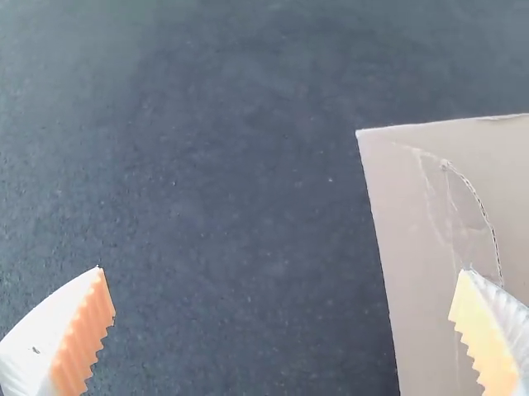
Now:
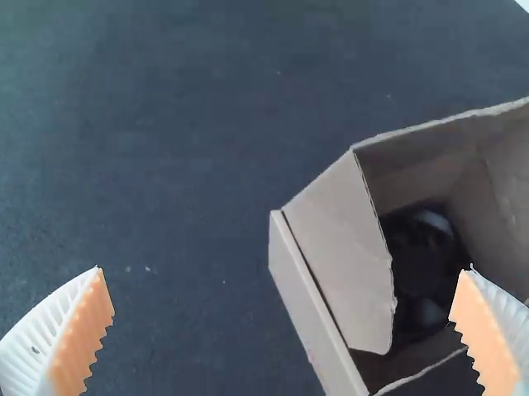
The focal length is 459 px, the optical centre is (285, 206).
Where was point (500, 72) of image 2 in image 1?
out of view
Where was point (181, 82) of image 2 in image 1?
[251, 133]
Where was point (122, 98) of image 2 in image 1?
[170, 146]
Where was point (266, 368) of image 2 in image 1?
out of view
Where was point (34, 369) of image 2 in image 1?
on the gripper
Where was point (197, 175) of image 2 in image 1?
[269, 282]
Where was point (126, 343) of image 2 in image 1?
out of view
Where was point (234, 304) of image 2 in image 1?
out of view
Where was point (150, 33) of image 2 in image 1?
[210, 50]
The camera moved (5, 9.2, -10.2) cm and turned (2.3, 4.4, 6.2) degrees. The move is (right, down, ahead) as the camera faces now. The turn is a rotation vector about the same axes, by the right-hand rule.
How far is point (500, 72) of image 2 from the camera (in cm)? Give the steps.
Same point in image 1: out of view, so can't triangulate
Depth by eye ≈ 51.2 cm
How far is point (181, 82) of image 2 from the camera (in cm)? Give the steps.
Same point in image 1: (251, 133)
Lens distortion: too large to triangulate
Depth by eye ≈ 45.7 cm
